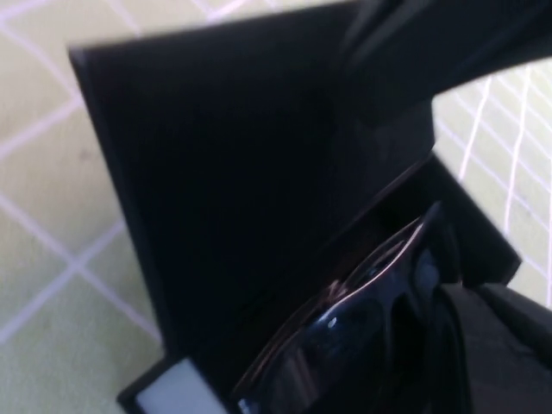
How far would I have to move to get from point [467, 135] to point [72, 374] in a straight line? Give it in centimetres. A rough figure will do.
Close to 30 cm.
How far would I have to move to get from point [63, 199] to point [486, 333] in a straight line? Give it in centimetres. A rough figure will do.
Close to 13 cm.
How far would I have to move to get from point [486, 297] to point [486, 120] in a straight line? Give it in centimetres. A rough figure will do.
Close to 32 cm.
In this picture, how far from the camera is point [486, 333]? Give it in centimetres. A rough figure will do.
About 9 cm from the camera.
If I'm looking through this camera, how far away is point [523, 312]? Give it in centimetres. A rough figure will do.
10 cm or so.
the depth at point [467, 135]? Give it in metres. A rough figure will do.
0.36 m from the camera.
